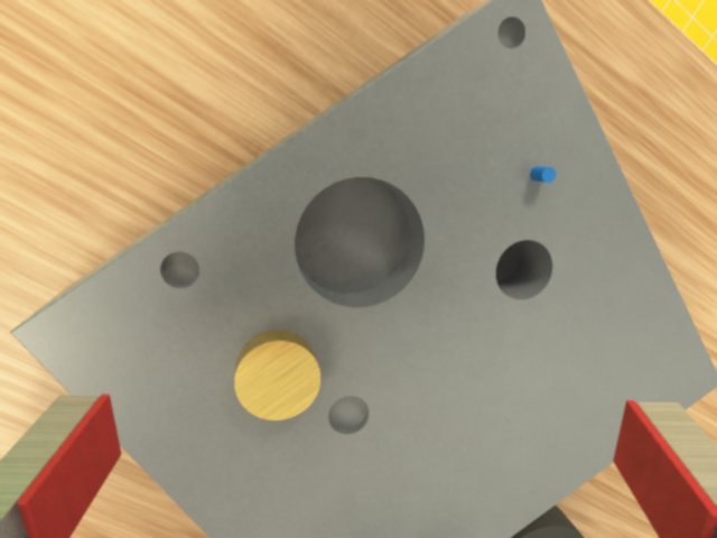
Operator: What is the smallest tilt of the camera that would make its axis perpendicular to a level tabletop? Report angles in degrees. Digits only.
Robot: 17
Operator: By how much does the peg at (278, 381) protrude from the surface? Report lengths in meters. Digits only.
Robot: 0.01
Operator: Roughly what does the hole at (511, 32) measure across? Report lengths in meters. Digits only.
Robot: 0.01
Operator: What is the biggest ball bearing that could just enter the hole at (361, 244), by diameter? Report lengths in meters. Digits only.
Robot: 0.04
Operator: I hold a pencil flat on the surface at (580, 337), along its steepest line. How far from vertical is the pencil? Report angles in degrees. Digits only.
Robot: 90
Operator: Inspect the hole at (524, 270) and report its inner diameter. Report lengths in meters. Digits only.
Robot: 0.02
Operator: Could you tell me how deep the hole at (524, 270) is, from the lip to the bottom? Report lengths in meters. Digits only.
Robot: 0.02
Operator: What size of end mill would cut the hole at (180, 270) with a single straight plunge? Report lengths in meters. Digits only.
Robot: 0.01
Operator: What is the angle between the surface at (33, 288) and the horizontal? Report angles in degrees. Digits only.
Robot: 0
